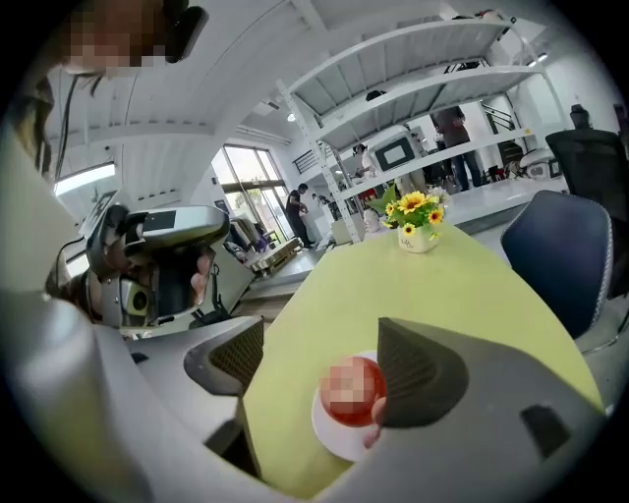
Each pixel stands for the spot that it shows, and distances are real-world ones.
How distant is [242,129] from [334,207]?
473.7cm

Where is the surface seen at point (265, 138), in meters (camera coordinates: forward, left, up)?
(5.572, 2.371, 5.027)

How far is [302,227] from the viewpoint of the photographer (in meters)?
3.801

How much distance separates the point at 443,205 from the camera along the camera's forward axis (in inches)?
27.77

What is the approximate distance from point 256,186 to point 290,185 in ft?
5.644

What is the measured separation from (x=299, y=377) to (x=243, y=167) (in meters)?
6.406

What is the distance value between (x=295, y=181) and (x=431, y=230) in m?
7.345

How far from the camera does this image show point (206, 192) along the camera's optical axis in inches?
133.68

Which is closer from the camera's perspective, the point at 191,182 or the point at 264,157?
the point at 191,182

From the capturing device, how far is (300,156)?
685.6 cm

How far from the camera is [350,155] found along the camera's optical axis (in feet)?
20.031

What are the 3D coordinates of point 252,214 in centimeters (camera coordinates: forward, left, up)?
(483.3, 230.2, 122.2)

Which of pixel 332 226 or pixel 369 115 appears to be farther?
pixel 332 226

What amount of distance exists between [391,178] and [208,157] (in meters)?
2.900

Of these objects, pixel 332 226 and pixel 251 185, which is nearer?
pixel 332 226

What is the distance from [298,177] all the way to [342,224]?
5.770 meters

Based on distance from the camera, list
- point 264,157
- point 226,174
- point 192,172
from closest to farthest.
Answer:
point 192,172 → point 226,174 → point 264,157

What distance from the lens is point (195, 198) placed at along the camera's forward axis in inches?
121.21

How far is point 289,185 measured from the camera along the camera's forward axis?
6448mm

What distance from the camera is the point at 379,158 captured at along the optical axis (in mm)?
841

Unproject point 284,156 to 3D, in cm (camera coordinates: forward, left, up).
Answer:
(658.4, 169.0, 461.5)

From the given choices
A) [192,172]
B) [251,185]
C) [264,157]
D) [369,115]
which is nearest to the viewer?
[369,115]

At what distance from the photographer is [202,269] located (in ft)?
0.464
